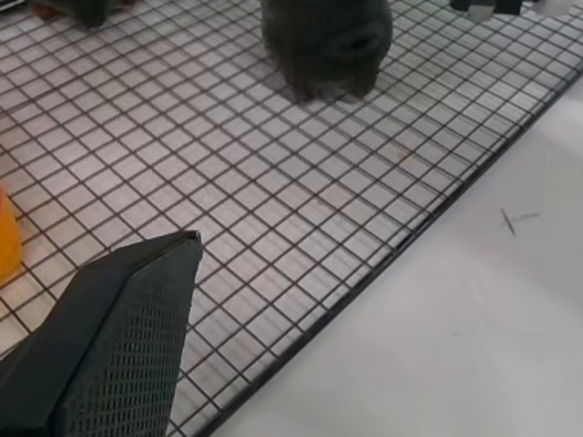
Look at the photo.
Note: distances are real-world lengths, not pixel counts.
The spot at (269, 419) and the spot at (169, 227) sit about 9 cm from each other.
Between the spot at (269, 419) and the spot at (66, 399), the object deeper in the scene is the spot at (269, 419).
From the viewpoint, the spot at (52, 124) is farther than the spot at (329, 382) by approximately 8 cm.
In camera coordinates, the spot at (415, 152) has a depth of 27 cm.
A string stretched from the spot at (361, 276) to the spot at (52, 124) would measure 16 cm.
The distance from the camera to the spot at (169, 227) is 24 cm.
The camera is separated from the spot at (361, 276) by 23 cm.
